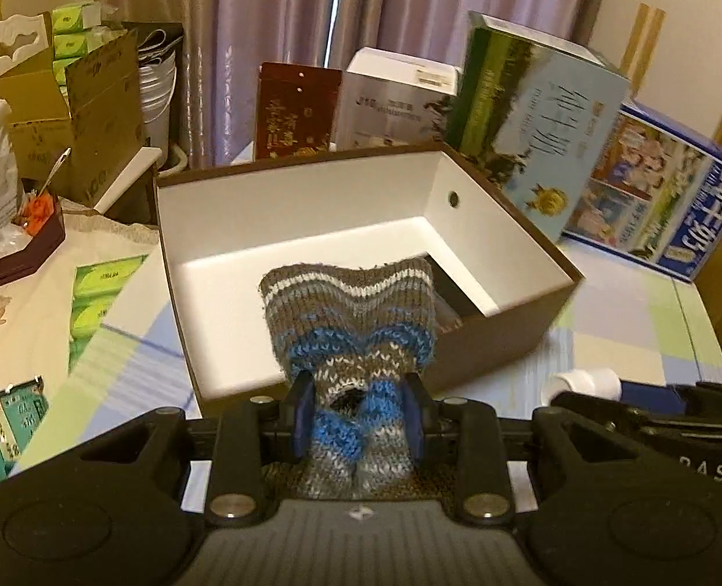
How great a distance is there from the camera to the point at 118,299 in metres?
0.412

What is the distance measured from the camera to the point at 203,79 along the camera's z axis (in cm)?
134.6

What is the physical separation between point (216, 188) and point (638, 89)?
0.948m

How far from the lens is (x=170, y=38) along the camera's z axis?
1153mm

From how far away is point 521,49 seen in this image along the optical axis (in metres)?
0.402

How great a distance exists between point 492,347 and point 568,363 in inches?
5.77

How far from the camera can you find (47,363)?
611mm

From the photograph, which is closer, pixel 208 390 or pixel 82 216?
pixel 208 390

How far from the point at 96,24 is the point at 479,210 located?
3.990 ft

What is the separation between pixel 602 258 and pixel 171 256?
23.61 inches

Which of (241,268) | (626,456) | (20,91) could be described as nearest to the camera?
(626,456)

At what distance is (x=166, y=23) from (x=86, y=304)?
45.86 inches

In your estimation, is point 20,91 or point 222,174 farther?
point 20,91

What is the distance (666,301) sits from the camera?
1.802ft

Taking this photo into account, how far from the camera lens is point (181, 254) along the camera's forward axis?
1.463ft

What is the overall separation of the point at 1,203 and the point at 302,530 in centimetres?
110.4

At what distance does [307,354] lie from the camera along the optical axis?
0.140 meters

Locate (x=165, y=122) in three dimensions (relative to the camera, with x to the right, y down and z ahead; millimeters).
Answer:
(-689, -596, 1330)

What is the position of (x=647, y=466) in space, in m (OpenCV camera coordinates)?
(0.052, 0.032, 0.062)

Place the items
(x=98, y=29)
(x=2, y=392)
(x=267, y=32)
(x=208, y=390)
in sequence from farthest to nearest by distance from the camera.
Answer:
(x=267, y=32), (x=98, y=29), (x=2, y=392), (x=208, y=390)

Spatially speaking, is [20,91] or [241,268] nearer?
[241,268]

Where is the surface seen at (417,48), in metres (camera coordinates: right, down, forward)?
(0.184, -0.797, 1.248)

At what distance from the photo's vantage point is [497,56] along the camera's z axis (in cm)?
41.5
